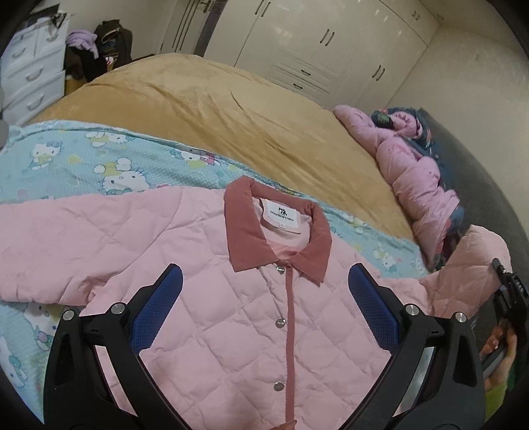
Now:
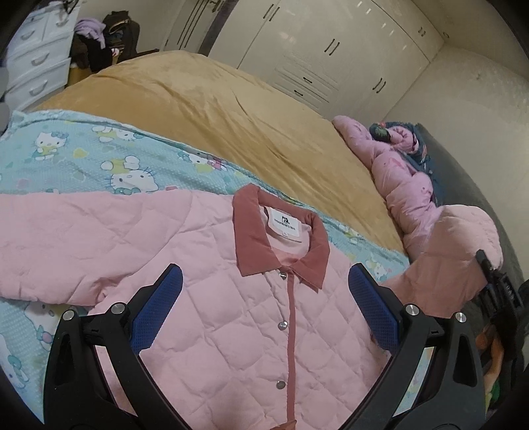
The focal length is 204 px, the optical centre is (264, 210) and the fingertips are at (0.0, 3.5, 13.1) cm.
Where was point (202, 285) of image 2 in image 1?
[192, 282]
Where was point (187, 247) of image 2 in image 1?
[176, 244]
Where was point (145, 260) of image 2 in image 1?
[133, 258]
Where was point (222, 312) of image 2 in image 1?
[214, 310]
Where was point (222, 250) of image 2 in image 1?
[213, 245]
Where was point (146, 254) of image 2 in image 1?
[134, 252]
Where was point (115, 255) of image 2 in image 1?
[104, 254]
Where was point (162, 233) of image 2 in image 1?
[150, 231]
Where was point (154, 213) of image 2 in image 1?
[143, 211]
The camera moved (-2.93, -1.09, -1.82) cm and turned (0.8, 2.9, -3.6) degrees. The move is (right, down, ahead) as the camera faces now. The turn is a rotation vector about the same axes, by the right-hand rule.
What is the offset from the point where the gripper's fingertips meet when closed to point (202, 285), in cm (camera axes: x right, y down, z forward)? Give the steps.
Match in image 1: (192, 282)
Lens distortion: too large to triangulate
Estimated depth ≈ 26.7 cm
Right of the camera ≈ -8.7 cm
Down from the camera ≈ 10.6 cm
Offset = (right, down, depth) - fingertips = (-8.7, 10.6, 26.7) - (0.0, 3.5, 13.1) = (-8.7, 7.1, 13.6) cm
Would closing now pinch that exact spot? no
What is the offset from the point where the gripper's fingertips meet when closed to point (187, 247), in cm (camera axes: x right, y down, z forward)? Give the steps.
Match in image 1: (176, 244)
Lens distortion: too large to triangulate
Estimated depth ≈ 28.4 cm
Right of the camera ≈ -11.3 cm
Down from the camera ≈ 5.5 cm
Offset = (right, down, depth) - fingertips = (-11.3, 5.5, 28.4) - (0.0, 3.5, 13.1) = (-11.3, 2.0, 15.3) cm
Would closing now pinch that exact spot? no
